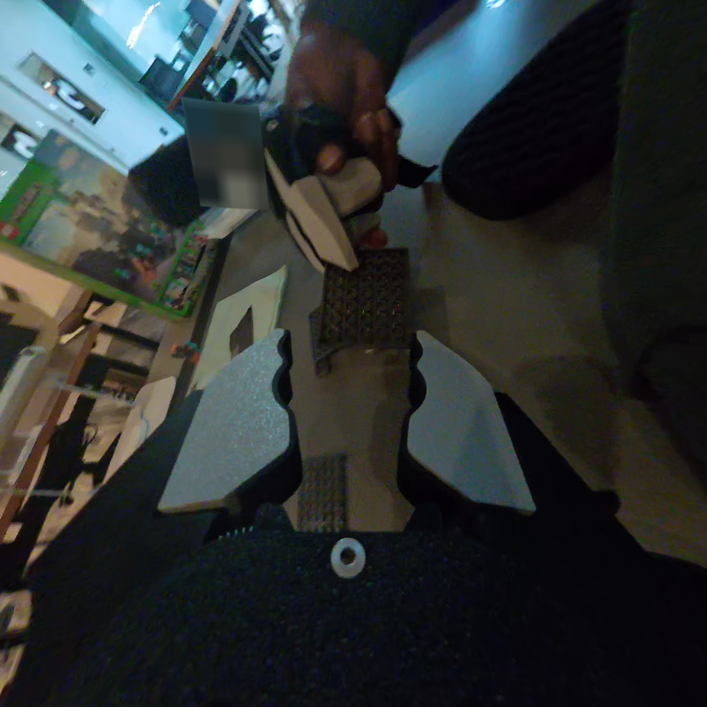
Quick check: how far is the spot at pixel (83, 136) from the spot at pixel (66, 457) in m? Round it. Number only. 4.99
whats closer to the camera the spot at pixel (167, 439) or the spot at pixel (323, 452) spot at pixel (167, 439)
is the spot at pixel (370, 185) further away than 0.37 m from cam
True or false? False.
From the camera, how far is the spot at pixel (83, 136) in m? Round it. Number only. 4.07
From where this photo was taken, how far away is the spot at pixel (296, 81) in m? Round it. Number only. 0.20
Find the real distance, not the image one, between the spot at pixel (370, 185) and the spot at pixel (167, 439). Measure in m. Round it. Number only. 0.17
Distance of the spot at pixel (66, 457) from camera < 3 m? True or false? True.
